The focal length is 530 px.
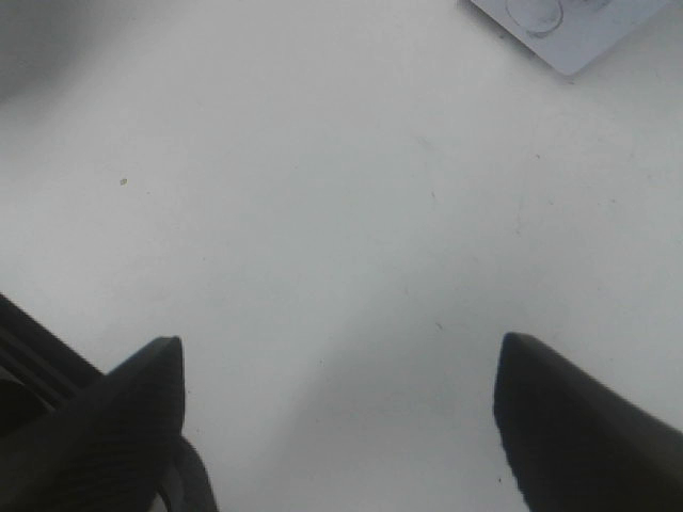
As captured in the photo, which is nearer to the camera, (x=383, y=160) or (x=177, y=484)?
(x=177, y=484)

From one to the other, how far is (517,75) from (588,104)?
0.175 ft

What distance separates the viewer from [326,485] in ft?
0.994

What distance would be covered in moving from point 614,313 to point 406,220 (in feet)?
0.482

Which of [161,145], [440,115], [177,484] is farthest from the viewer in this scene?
[440,115]

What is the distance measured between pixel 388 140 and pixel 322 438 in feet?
0.611

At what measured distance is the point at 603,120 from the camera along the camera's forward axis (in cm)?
36.7

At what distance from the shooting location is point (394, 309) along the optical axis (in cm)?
32.5

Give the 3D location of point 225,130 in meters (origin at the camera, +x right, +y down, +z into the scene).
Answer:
(-0.071, -0.064, 0.328)

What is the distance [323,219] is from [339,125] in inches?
2.44

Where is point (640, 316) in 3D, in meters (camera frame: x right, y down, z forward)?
(0.193, 0.052, 0.347)

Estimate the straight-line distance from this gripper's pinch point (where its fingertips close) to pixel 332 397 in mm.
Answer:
201

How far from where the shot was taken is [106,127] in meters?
0.319

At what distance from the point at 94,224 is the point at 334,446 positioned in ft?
0.618

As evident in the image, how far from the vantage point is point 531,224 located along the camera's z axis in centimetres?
34.7

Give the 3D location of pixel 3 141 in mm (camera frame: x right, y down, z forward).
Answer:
(-194, -54, 309)

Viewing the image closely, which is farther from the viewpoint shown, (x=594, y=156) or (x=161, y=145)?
(x=594, y=156)

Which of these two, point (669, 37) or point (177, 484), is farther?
point (669, 37)

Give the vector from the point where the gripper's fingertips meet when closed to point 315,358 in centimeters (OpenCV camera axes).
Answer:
(-1.5, 4.1, 19.3)

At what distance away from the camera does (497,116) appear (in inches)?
14.02

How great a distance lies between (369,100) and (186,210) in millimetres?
135

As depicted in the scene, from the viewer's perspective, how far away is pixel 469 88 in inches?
14.04

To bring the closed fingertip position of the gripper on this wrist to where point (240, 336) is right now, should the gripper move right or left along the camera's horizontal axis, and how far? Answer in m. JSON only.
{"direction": "left", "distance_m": 0.059}

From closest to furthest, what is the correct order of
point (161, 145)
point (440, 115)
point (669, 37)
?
1. point (161, 145)
2. point (440, 115)
3. point (669, 37)

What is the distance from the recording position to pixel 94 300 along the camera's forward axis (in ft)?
1.003

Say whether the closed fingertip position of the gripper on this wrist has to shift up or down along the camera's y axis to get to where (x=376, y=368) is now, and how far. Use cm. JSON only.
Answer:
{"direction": "down", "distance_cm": 4.8}

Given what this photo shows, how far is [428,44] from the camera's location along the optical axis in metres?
0.358
